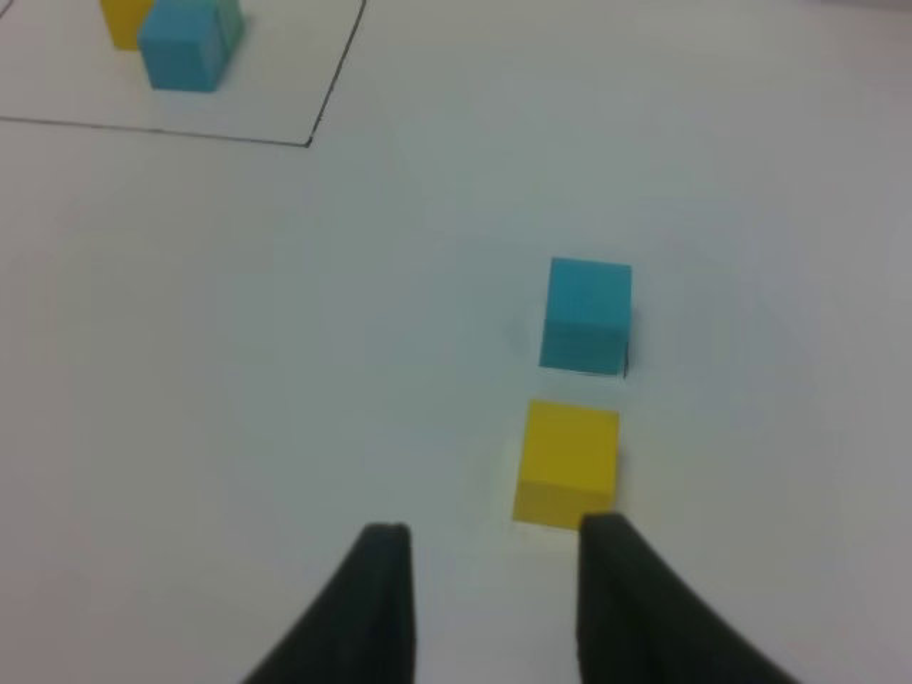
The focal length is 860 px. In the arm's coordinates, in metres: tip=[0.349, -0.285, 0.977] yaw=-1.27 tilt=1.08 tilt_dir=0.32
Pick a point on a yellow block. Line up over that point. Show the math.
Yellow block: at (569, 462)
Going straight down, the gripper lands: below the picture
Error right in the picture ≈ 0.038 m
Error up in the picture ≈ 0.141 m
Picture right, in the arm's axes = (cos(yaw), sin(yaw)) = (cos(-1.27), sin(-1.27)) = (0.296, -0.955)
Picture up, in the arm's axes = (-sin(yaw), cos(yaw)) = (0.955, 0.296)
Move = error right · picture right + error up · picture up = 0.038 · (0.296, -0.955) + 0.141 · (0.955, 0.296) = (0.146, 0.005) m
Goal = tip + move = (0.349, -0.285) + (0.146, 0.005) = (0.495, -0.280) m
Distance to move = √(0.146² + 0.005²) = 0.146 m
Lined up to begin with (within 0.02 m)? 0.146 ≥ 0.02, so no
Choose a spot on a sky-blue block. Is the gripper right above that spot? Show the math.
Sky-blue block: at (584, 315)
Going straight down, the gripper lands: below the picture
Error right in the picture ≈ 0.052 m
Error up in the picture ≈ 0.219 m
Picture right, in the arm's axes = (cos(yaw), sin(yaw)) = (cos(-1.27), sin(-1.27)) = (0.296, -0.955)
Picture up, in the arm's axes = (-sin(yaw), cos(yaw)) = (0.955, 0.296)
Move = error right · picture right + error up · picture up = 0.052 · (0.296, -0.955) + 0.219 · (0.955, 0.296) = (0.225, 0.015) m
Goal = tip + move = (0.349, -0.285) + (0.225, 0.015) = (0.574, -0.270) m
Distance to move = √(0.225² + 0.015²) = 0.225 m
Lined up (within 0.02 m)? 0.225 ≥ 0.02, so no
